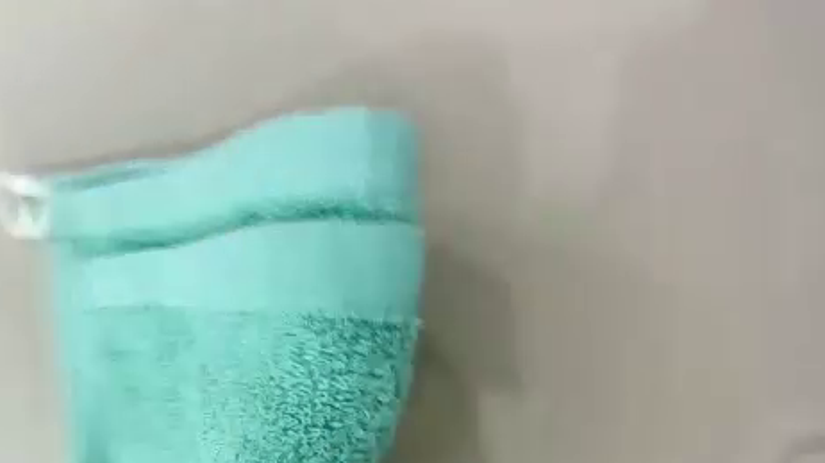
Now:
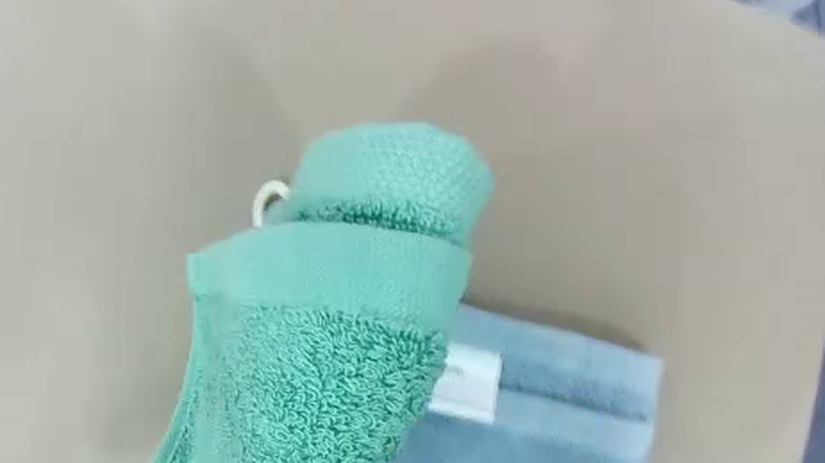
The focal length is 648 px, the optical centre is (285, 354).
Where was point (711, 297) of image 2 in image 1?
out of view
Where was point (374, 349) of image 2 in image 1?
moved
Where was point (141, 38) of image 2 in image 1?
[578, 35]
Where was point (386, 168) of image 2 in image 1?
moved
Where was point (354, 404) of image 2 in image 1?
moved
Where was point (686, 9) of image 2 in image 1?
out of view
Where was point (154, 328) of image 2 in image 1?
out of view
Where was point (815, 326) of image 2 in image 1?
out of view
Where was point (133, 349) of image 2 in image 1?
out of view
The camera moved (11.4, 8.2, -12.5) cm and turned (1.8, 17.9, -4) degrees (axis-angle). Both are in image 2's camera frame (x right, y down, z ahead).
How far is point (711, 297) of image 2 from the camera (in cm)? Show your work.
In image 1: out of view, so can't triangulate
Depth ≈ 27.5 cm
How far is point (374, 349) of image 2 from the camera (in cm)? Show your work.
In image 1: it moved, so can't triangulate
Depth ≈ 14.0 cm
